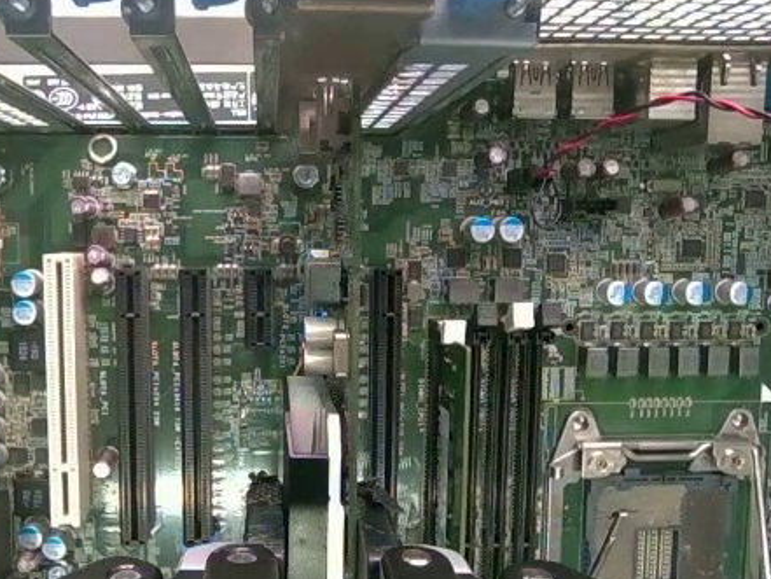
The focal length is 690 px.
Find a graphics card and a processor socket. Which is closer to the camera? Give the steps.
Graphics card: at (312, 527), depth: about 12.9 cm
Processor socket: at (652, 534), depth: about 23.4 cm
Depths: 12.9 < 23.4
Closer: graphics card
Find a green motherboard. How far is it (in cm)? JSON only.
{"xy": [460, 230], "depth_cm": 22.5}
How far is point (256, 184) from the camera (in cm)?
22.1
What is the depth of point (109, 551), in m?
0.229
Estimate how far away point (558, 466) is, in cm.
23.1
